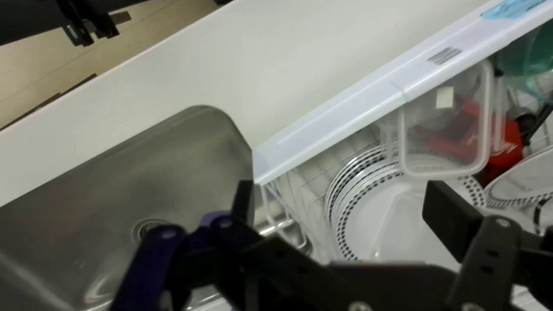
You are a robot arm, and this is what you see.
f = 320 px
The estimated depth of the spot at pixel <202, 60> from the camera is 57.8 cm.
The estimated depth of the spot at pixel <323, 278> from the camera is 8.0 cm.
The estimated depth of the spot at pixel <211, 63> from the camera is 58.3 cm.
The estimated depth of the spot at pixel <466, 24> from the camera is 56.9 cm.
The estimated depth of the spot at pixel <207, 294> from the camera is 74.0 cm.
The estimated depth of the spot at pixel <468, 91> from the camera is 66.1 cm.
